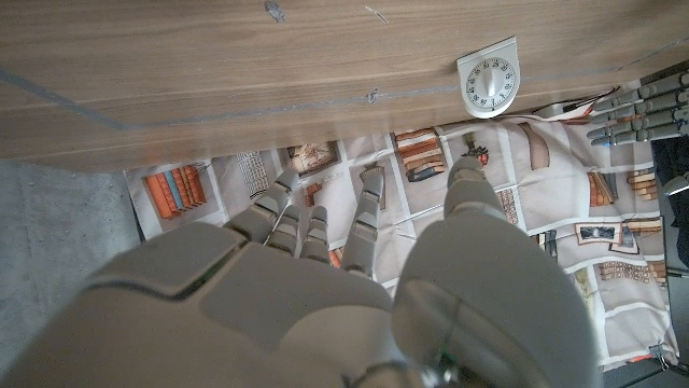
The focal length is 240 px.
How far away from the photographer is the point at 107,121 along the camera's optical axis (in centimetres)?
32.7

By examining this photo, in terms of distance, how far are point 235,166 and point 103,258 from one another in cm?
35.6

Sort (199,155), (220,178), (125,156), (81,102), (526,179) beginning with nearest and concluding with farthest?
1. (81,102)
2. (125,156)
3. (199,155)
4. (220,178)
5. (526,179)

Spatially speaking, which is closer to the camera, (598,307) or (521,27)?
(521,27)

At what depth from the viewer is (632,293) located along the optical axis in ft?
2.58

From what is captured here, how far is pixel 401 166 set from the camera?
28.36 inches

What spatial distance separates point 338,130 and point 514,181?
0.57 m

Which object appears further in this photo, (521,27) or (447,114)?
(447,114)

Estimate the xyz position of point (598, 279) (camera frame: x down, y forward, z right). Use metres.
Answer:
(0.231, 0.774, 0.806)

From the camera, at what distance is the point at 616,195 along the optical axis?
30.69 inches

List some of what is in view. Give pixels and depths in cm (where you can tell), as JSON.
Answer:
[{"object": "timer", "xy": [487, 79], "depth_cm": 35.7}, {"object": "earplug", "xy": [276, 11]}]

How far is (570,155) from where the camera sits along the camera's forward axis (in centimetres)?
76.9

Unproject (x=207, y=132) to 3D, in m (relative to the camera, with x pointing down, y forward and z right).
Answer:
(-0.119, 0.439, -0.259)

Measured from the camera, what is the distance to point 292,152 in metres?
0.69

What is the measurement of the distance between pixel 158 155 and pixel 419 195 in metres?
0.65

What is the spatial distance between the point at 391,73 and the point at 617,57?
2.052 feet

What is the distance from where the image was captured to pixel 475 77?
0.36m

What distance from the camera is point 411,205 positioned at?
72.2cm
